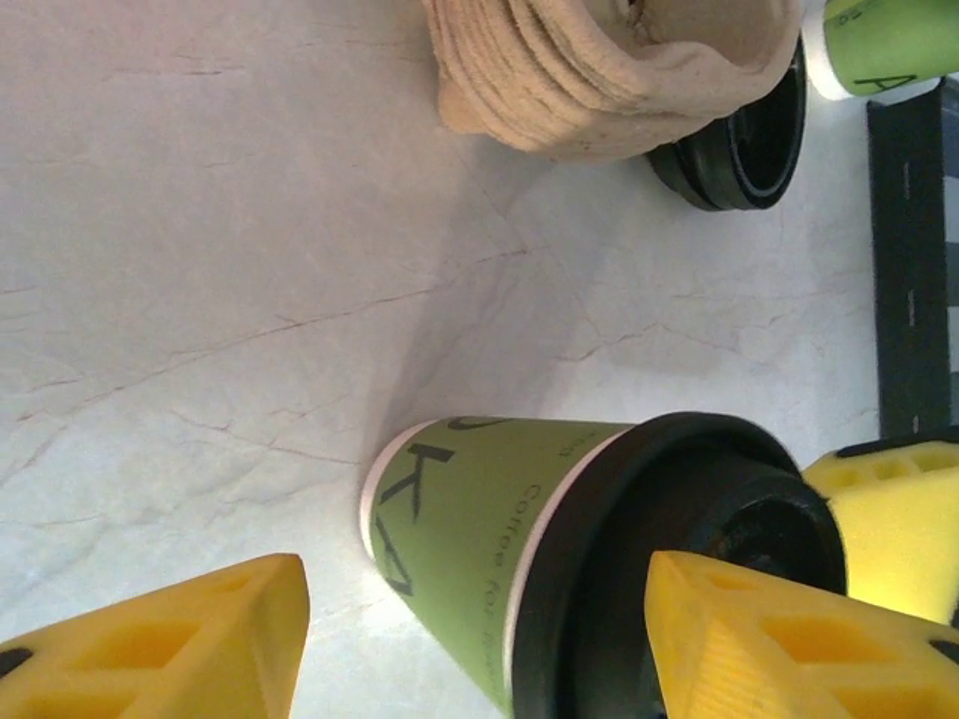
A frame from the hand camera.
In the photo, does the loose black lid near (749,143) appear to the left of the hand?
No
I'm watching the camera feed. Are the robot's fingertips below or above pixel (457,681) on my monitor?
The robot's fingertips appear above pixel (457,681) in the 2D image.
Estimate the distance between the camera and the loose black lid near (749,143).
27.5 cm or so.
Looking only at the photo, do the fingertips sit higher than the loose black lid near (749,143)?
No.
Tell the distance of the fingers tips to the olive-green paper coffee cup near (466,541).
4.0 cm.
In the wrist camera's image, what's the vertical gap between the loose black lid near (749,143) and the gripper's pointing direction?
4.4 cm up in the tool frame.
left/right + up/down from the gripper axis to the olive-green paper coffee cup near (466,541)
Move the gripper 0.2 cm left and 2.2 cm down.
